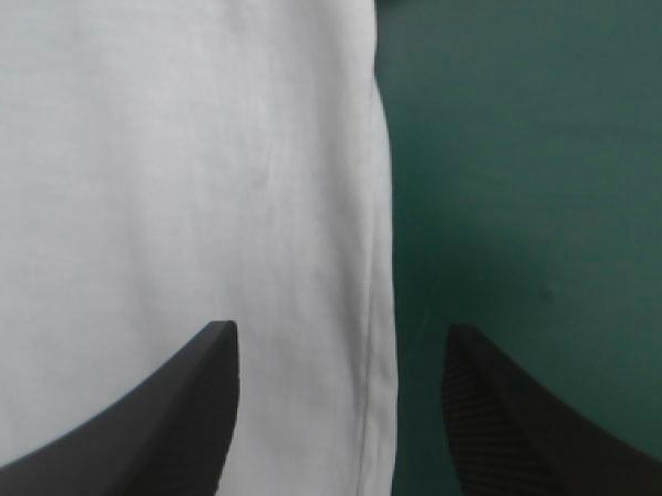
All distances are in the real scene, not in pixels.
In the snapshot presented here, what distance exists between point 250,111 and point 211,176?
2.2cm

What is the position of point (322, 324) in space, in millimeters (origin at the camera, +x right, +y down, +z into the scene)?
(-3, 23, 162)

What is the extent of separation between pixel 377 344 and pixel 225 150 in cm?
7.2

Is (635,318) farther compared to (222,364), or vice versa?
(635,318)

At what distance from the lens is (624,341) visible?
0.158 meters

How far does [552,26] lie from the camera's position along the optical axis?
14.8 centimetres

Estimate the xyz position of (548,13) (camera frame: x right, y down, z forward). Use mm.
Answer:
(60, -65, 148)

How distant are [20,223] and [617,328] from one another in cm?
17.8

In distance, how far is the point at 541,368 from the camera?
16.2cm

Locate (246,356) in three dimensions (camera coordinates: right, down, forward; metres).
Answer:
(-0.025, 0.032, 0.164)

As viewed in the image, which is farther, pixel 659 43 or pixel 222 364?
pixel 659 43

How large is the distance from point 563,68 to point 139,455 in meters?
0.141

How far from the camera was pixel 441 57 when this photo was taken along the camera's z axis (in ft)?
0.501

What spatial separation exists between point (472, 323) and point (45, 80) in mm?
146

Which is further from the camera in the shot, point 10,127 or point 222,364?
point 10,127

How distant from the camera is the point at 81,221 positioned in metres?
0.162

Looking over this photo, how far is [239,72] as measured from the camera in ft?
0.514

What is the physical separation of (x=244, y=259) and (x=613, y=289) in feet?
0.349

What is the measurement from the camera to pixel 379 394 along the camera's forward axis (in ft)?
0.534

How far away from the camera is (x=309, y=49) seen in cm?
15.2

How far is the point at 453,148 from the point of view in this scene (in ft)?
0.511
